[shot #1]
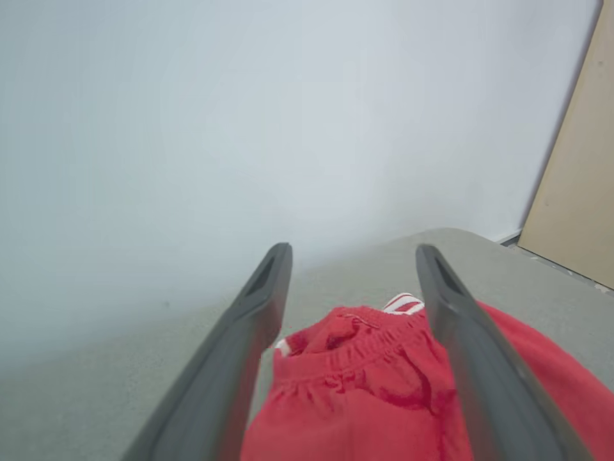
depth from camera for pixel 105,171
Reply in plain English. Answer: The depth is 0.406 metres.
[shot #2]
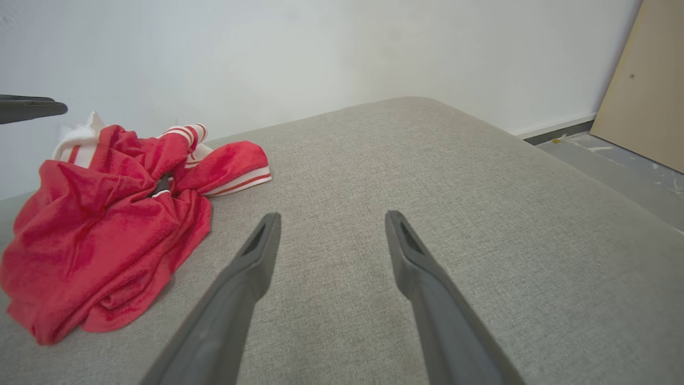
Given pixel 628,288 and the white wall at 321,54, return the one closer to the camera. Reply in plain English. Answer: That would be pixel 628,288.
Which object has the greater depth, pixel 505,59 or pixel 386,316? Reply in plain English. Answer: Pixel 505,59 is further away.
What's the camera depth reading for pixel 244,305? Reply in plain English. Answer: Depth: 0.075 metres.
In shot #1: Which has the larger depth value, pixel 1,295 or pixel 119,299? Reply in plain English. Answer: The more distant is pixel 119,299.
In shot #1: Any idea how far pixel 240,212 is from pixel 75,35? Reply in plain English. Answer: Roughly 0.283 metres in a straight line.
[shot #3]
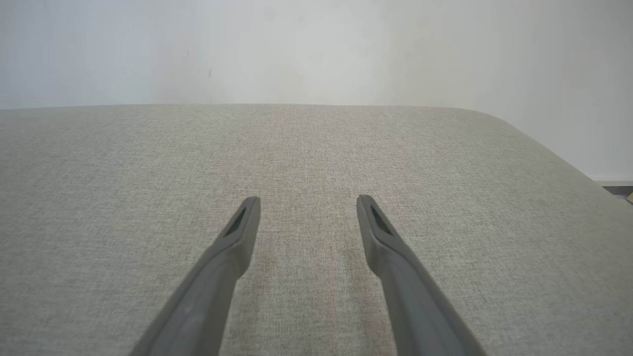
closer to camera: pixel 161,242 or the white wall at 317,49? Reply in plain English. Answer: pixel 161,242
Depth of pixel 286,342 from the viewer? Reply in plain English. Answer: Its depth is about 0.108 metres.
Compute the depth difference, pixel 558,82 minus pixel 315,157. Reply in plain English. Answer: It's 0.286 metres deeper.
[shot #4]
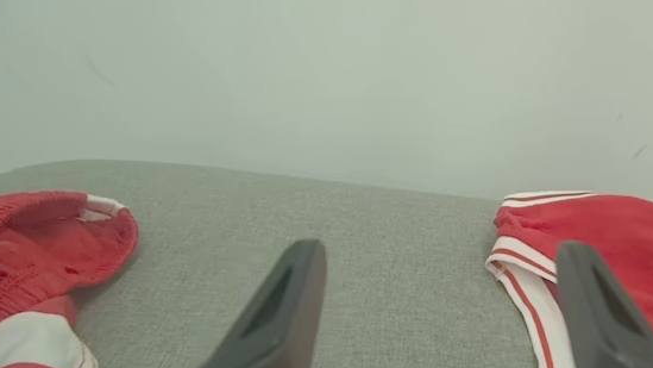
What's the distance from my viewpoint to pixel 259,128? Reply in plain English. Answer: Pixel 259,128 sits about 0.650 metres away.
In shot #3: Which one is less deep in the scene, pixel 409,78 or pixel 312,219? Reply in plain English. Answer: Closer: pixel 312,219
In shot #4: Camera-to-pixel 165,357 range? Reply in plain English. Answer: It's roughly 0.275 metres from the lens.
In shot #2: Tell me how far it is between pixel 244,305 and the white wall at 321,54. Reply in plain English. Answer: Approximately 0.615 metres.
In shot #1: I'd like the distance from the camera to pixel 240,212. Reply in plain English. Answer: Its depth is about 0.520 metres.
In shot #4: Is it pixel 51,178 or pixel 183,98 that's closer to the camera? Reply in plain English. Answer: The closer one is pixel 51,178.
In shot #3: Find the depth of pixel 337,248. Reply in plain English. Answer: That's 0.144 metres.
